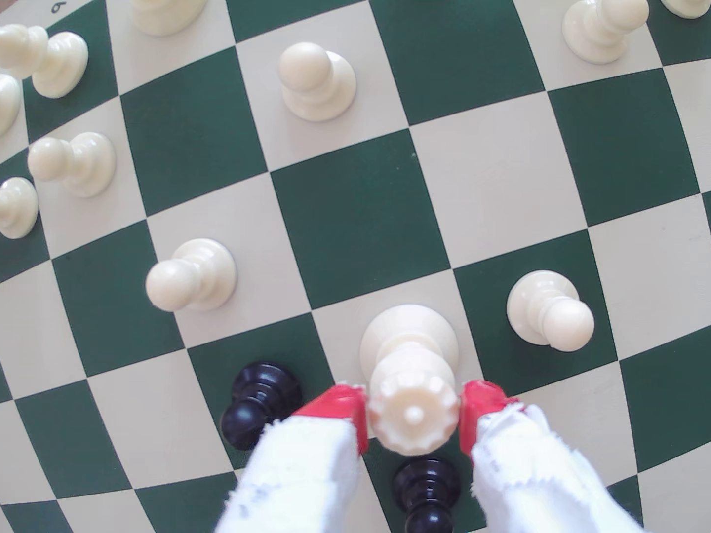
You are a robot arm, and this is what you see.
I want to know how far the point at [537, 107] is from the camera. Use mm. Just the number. 148
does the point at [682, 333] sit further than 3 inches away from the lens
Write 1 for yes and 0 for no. 1
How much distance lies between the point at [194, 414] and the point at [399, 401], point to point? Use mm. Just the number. 79
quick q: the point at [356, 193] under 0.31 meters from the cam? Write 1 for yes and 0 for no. 1
